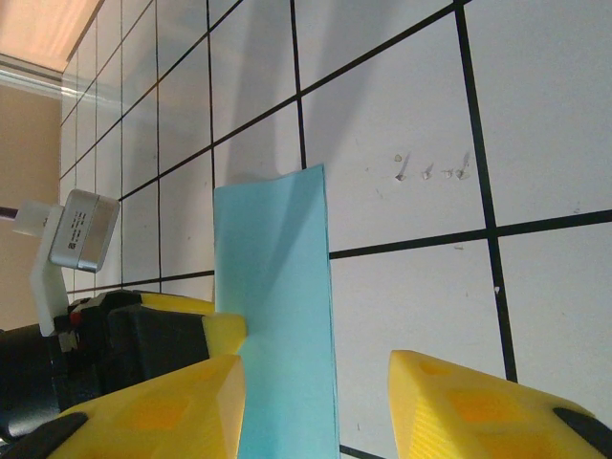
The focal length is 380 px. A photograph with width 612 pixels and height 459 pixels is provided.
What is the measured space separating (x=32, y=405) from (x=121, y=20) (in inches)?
18.35

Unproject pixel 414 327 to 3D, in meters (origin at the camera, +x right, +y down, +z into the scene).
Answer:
(0.049, 0.042, 0.169)

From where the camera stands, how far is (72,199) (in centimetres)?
19.8

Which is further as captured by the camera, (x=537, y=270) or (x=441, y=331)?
(x=441, y=331)

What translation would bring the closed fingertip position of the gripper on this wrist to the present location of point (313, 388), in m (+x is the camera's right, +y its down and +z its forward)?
(0.002, 0.053, 0.118)

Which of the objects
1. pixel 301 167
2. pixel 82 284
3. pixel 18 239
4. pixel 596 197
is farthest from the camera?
pixel 18 239

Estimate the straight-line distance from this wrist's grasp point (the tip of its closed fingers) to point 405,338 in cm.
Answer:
9.1

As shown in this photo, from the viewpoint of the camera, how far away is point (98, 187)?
1.649 feet

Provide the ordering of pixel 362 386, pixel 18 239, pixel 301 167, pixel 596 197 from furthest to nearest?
pixel 18 239, pixel 301 167, pixel 362 386, pixel 596 197

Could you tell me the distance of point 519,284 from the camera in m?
0.140

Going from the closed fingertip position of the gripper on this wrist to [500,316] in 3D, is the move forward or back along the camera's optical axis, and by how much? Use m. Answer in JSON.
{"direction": "forward", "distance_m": 0.051}

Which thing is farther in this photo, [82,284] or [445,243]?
[82,284]

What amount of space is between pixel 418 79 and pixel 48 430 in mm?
179

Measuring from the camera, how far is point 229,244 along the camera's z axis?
276 millimetres

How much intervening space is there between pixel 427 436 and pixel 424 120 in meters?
0.141

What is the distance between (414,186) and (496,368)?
82mm

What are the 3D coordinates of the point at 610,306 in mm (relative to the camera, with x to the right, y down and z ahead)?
(98, 24, 121)

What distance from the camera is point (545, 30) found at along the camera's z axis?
138 millimetres

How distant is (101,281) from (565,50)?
0.505 metres

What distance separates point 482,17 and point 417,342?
0.140 meters

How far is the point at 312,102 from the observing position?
223mm

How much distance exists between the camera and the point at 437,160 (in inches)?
6.51

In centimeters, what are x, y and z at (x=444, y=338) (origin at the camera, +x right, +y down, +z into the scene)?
(5.9, 4.5, 15.9)

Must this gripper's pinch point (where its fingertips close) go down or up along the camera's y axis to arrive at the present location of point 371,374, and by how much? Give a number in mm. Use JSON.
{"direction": "down", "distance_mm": 34}

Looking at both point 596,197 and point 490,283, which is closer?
point 596,197

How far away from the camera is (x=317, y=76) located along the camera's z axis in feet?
0.721

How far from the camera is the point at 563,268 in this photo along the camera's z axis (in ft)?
0.427
